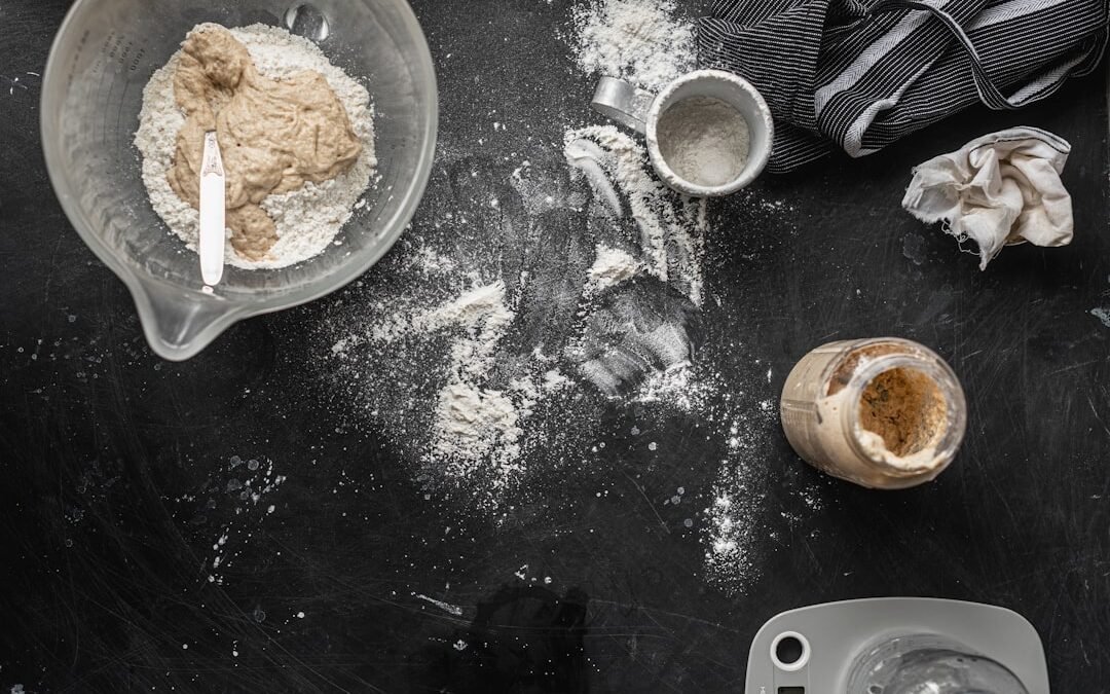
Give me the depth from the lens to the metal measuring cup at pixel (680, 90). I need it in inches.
24.3 in
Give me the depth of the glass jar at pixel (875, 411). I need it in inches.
23.4 in
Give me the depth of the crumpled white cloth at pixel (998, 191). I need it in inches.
24.8 in
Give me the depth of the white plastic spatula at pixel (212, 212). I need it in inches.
23.2 in
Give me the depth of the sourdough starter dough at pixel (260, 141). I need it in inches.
23.4 in
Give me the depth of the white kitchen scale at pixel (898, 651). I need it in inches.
25.1 in
